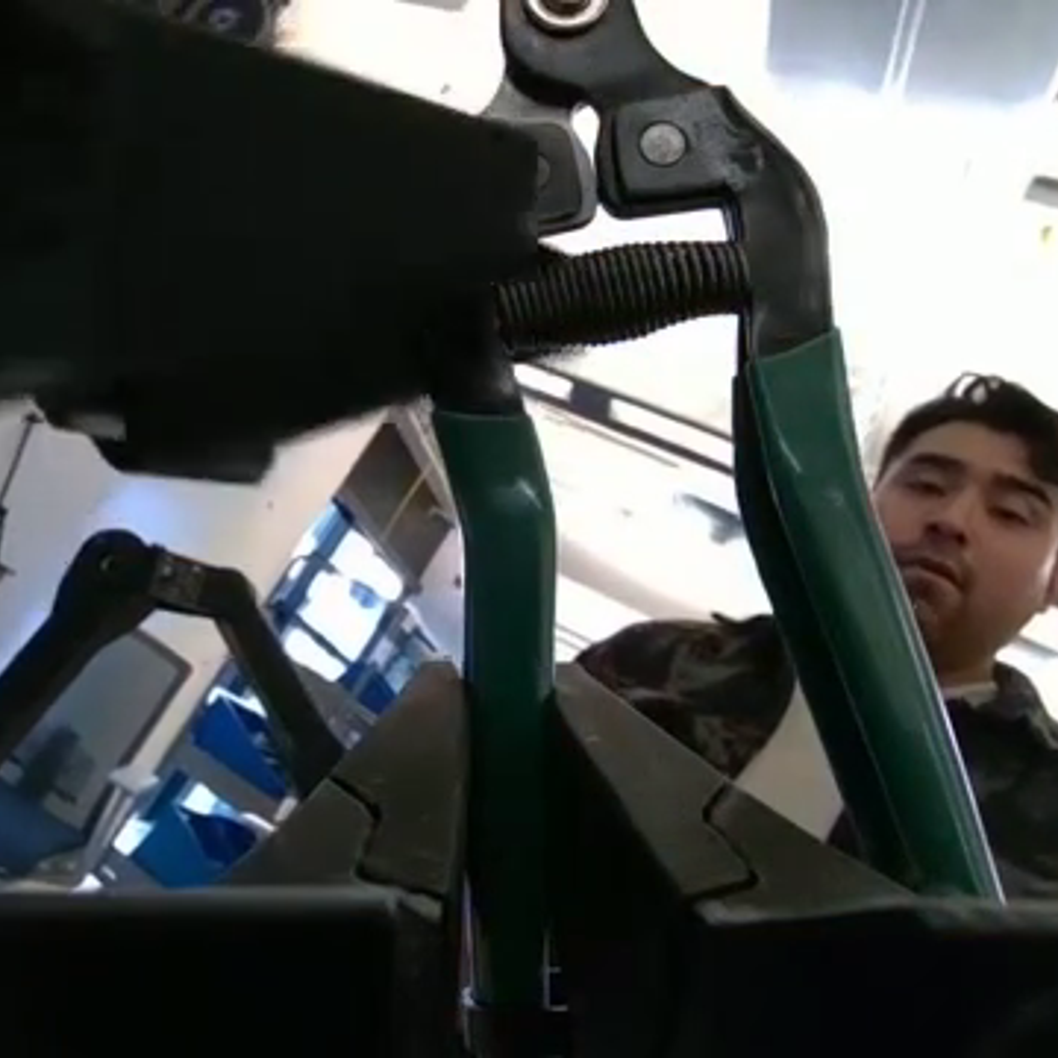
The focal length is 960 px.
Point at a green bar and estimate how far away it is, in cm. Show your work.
Position in the image: (889, 745)
Edges: (791, 652), (909, 617)
Size in the image = sqrt((909 - 791)^2 + (652 - 617)^2) = 123 px
Actual size ≈ 1.2 cm
Depth = focal length * actual size / size in the image = 960 * 1.2 / 123 = 9.4 cm
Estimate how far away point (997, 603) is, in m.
1.005
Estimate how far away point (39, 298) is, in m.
0.082
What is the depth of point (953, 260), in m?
2.215
